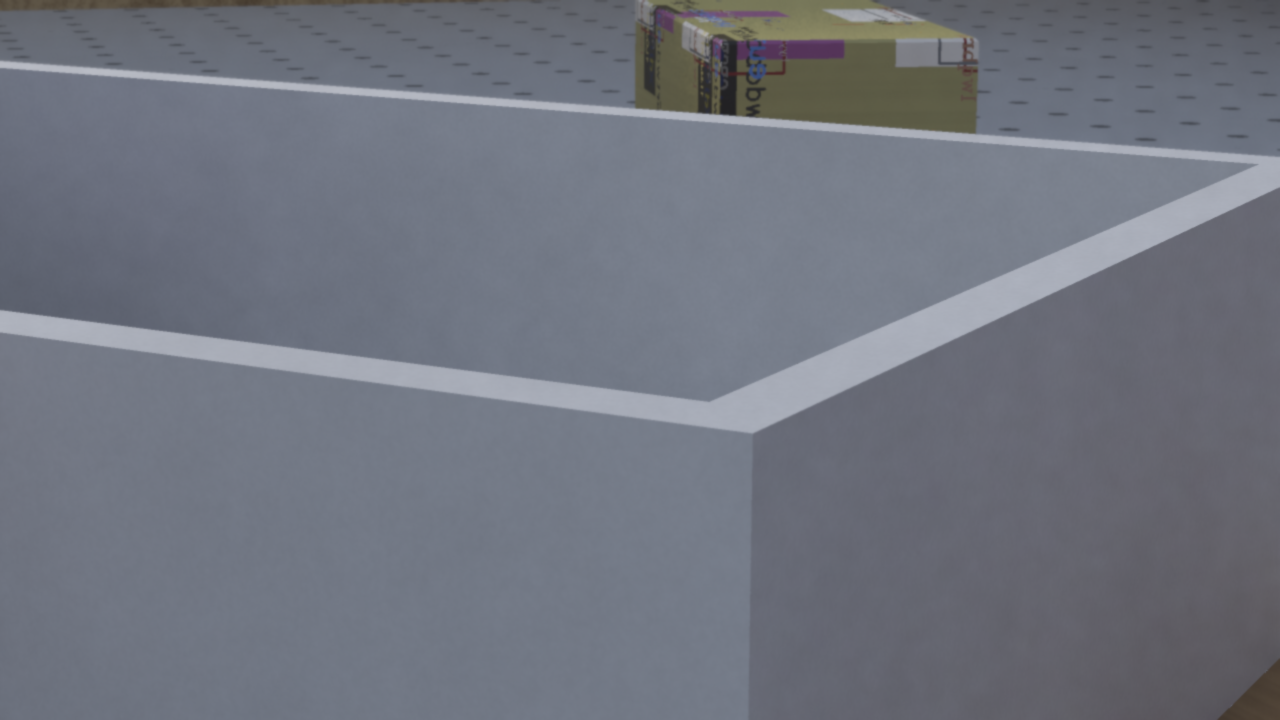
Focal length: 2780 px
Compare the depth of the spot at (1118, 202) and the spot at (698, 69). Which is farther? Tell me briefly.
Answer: The spot at (698, 69) sits farther back.
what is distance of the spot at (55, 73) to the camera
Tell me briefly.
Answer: The camera is 53 centimeters from the spot at (55, 73).
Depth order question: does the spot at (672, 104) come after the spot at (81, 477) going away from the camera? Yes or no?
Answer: yes
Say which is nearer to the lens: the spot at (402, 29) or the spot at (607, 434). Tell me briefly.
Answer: The spot at (607, 434) is the nearer one.
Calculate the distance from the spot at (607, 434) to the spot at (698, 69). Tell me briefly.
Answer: Looks like 43 centimeters.
